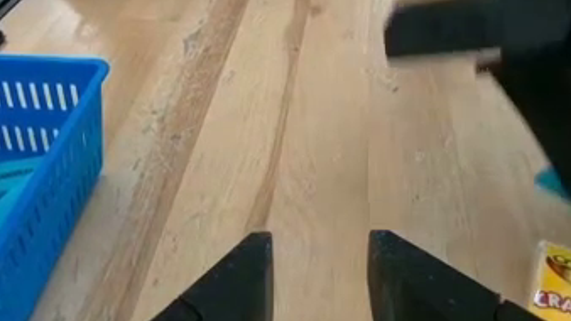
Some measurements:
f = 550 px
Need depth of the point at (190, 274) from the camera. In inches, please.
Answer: The depth is 10 in.
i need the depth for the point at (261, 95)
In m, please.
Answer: 0.35 m or so.
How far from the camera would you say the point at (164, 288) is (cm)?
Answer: Approximately 24 cm.
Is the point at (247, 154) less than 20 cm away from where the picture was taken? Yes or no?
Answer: no
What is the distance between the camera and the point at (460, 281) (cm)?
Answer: That's 8 cm.
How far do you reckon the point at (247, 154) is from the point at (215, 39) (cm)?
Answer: About 13 cm, straight-line.
